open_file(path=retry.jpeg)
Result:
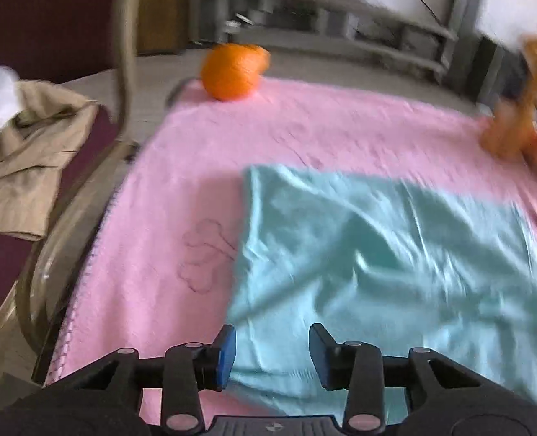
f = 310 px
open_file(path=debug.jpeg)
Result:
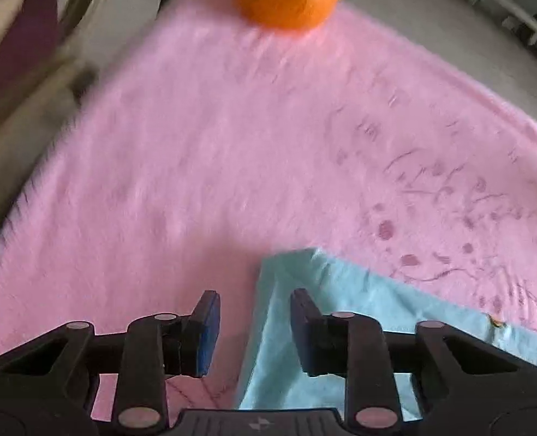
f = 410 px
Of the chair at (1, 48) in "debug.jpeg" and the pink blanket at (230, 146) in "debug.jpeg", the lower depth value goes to the chair.
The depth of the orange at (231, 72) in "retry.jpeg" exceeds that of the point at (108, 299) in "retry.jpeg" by 21cm.
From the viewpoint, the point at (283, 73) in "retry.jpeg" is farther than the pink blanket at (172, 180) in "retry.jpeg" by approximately 137cm.
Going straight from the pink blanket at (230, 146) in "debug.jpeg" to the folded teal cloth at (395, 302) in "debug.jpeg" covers 14cm.
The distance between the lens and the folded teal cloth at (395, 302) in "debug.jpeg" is 23cm.
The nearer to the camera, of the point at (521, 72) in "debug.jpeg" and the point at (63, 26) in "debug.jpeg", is the point at (63, 26) in "debug.jpeg".
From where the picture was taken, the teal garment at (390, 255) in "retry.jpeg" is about 25cm away.
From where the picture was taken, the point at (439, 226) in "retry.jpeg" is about 30cm away.
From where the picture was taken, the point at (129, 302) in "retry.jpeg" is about 22cm away.
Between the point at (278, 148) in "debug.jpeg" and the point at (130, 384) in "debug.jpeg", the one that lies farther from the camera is the point at (278, 148) in "debug.jpeg".
